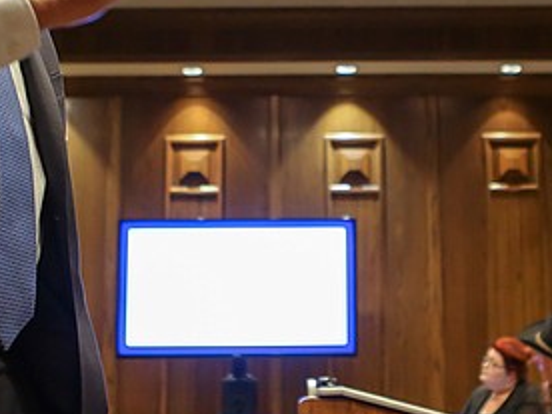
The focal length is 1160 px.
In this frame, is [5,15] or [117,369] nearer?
[5,15]

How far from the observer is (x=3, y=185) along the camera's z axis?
1.05m

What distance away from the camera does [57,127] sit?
120 cm

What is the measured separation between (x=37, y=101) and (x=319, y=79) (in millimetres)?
5764

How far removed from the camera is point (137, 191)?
682 centimetres

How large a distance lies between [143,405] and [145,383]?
12cm

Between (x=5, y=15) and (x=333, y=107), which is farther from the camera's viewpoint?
(x=333, y=107)

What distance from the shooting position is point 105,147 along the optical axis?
6.89 meters

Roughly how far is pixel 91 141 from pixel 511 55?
252 cm

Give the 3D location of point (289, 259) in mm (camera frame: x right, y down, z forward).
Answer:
(73, 284, 6371)

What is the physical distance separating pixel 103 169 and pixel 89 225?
0.34m

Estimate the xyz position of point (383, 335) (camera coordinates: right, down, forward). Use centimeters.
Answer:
(62, 74, 668)

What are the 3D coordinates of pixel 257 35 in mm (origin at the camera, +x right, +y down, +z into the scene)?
(-109, -992, 6631)

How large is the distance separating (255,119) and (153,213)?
0.83 meters

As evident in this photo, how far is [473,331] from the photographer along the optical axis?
669cm

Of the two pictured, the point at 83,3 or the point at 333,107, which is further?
the point at 333,107

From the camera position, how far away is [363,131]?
6.91 meters

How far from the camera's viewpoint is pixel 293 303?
6.33 metres

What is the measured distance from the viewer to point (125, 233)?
6492 millimetres

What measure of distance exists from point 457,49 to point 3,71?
5.65 meters

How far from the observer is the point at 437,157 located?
6900mm
